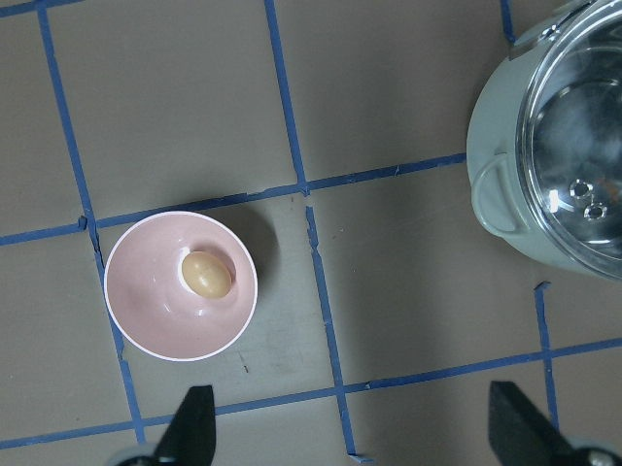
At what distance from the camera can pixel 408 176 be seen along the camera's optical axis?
19.29 inches

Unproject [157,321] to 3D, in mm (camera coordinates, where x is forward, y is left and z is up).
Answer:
(478, 167, -96)

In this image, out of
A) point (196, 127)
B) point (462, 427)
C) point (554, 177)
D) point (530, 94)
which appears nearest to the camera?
point (530, 94)

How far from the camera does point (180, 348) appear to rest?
1.521ft

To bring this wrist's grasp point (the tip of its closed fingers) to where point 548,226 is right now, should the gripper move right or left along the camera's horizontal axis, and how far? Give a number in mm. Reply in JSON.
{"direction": "right", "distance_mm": 175}

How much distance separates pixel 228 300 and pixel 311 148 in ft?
0.621

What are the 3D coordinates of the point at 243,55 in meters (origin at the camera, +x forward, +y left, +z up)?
(0.476, 0.076, 0.187)

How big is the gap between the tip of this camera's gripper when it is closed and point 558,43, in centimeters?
33.5

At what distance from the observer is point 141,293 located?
1.554ft

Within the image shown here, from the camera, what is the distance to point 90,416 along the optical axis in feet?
1.716

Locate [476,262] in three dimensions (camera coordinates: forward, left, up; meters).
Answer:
(0.500, -0.180, -0.034)

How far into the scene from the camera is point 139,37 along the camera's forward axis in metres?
0.474

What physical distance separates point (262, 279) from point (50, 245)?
24.0cm

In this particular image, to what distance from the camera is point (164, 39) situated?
0.474m

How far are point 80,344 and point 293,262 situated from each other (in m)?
0.262

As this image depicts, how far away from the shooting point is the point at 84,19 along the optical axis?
0.472 m

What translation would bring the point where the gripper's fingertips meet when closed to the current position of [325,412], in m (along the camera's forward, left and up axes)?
(0.361, 0.001, -0.151)

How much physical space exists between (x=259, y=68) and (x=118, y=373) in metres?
0.379

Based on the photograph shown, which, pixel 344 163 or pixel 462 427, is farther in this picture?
pixel 462 427

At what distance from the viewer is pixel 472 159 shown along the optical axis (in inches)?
17.81

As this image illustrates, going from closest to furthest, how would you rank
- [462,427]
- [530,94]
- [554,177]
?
[530,94] → [554,177] → [462,427]

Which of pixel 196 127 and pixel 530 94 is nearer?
pixel 530 94

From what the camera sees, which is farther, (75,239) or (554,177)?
(75,239)

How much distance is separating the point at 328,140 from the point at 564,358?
36.6 cm

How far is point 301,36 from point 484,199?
9.98 inches

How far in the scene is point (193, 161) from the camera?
0.489m

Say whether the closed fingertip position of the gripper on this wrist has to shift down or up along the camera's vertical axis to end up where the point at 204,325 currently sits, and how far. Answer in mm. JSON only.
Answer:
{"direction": "down", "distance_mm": 43}
